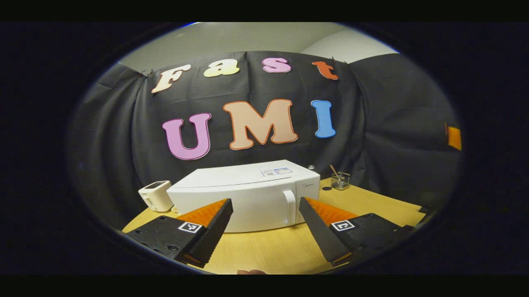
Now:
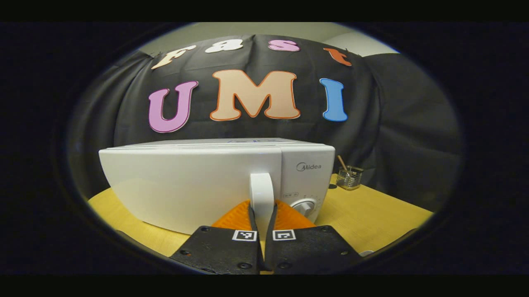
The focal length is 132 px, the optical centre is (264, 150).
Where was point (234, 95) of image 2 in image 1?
[246, 127]
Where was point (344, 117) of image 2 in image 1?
[333, 132]
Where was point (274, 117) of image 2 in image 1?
[279, 142]
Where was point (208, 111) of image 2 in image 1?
[226, 142]
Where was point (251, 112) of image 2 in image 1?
[261, 140]
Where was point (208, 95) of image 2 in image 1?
[223, 127]
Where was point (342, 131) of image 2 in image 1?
[333, 144]
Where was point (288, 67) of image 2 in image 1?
[284, 93]
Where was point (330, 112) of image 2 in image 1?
[321, 131]
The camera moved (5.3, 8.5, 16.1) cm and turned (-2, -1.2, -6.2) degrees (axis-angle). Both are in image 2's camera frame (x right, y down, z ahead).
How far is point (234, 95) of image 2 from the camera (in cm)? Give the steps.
Match in image 1: (246, 127)
Lens distortion: too large to triangulate
Depth by eye ≈ 47.1 cm
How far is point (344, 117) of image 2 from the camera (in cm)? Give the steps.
Match in image 1: (333, 132)
Lens distortion: too large to triangulate
Depth by eye ≈ 56.9 cm
